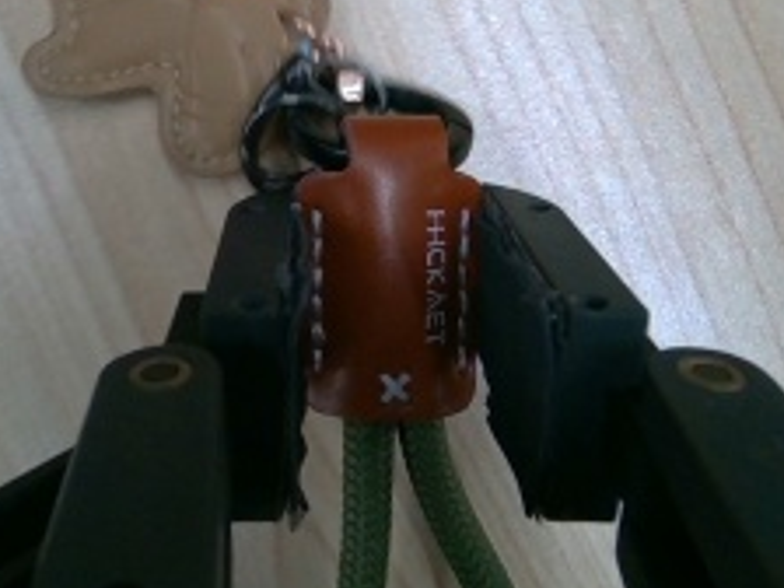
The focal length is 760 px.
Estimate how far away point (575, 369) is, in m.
0.070
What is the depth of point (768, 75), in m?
0.123
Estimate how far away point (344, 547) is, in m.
0.092
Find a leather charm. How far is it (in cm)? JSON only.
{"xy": [390, 215], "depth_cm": 8.3}
